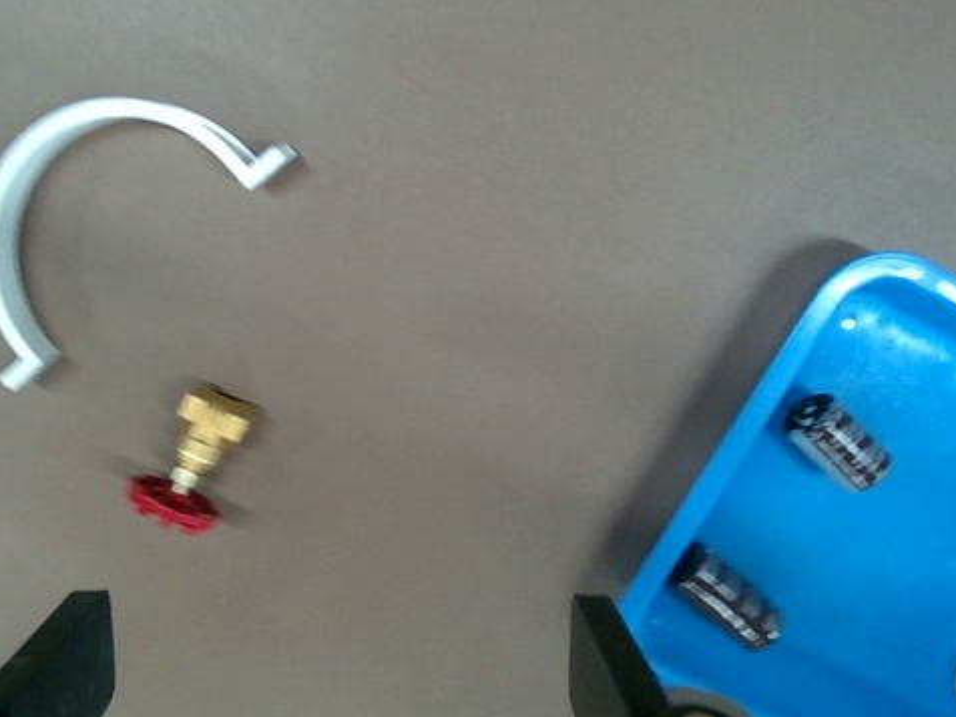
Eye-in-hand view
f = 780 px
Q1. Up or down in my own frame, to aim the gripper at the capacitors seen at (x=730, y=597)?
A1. down

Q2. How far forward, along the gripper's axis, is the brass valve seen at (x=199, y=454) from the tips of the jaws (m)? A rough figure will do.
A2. approximately 0.25 m

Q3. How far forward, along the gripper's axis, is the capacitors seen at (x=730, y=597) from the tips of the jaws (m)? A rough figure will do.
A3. approximately 0.24 m

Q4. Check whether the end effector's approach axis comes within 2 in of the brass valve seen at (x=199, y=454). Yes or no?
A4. no

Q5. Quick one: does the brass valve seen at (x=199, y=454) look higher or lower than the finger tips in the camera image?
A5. higher

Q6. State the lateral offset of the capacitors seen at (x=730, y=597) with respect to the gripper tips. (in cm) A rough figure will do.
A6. right by 19 cm

